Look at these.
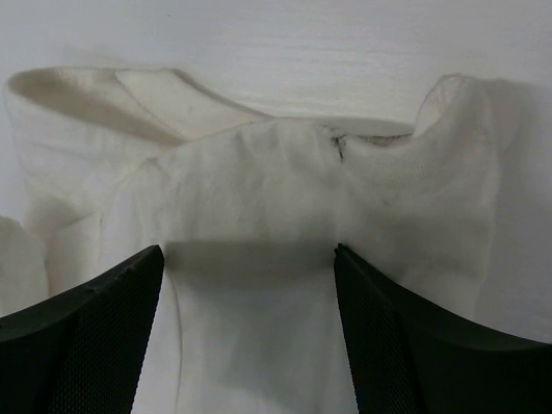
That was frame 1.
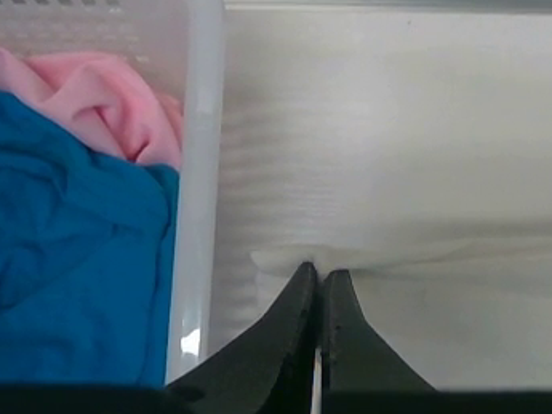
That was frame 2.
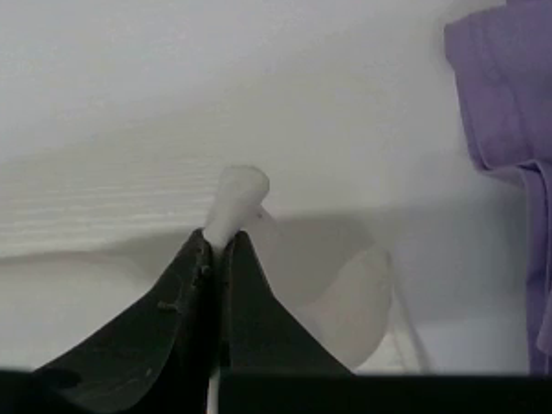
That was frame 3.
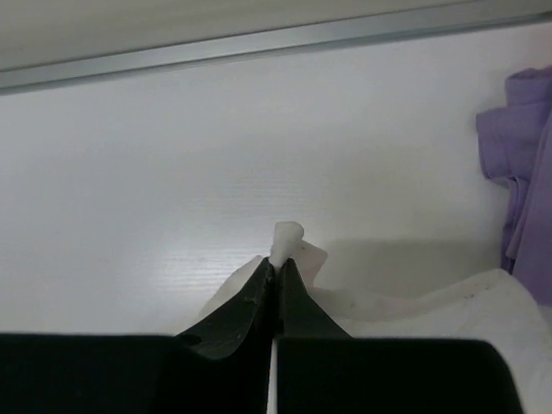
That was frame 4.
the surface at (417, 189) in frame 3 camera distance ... 29.7 cm.
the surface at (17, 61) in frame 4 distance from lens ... 52.0 cm.
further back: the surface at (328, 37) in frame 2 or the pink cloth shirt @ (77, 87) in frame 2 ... The surface at (328, 37) in frame 2.
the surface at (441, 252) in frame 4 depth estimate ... 35.8 cm.
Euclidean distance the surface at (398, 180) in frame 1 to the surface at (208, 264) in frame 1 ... 7.5 cm.
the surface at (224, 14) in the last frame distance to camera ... 42.9 cm.
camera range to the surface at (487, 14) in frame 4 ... 37.0 cm.
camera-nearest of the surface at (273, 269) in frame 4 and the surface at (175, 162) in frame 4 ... The surface at (273, 269) in frame 4.
